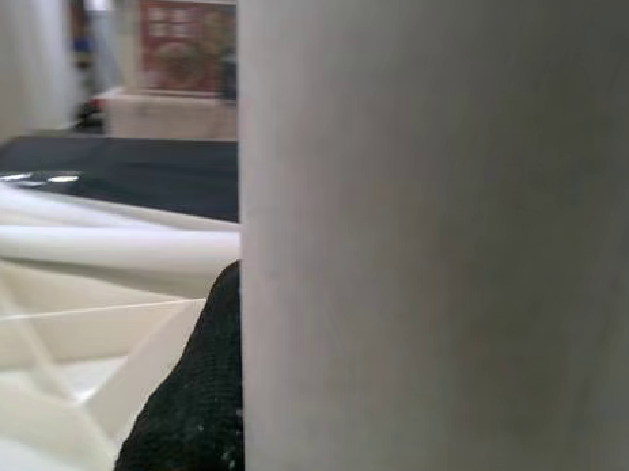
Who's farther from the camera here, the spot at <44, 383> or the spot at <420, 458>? The spot at <44, 383> is more distant.
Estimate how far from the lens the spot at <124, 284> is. The depth is 26.3 cm.
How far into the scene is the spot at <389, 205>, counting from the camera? The camera is 4.7 cm from the spot at <389, 205>.
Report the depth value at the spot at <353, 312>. Depth: 5.1 cm.
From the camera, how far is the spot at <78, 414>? That's 18.6 cm.
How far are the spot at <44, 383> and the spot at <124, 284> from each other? I'd say 6.9 cm.
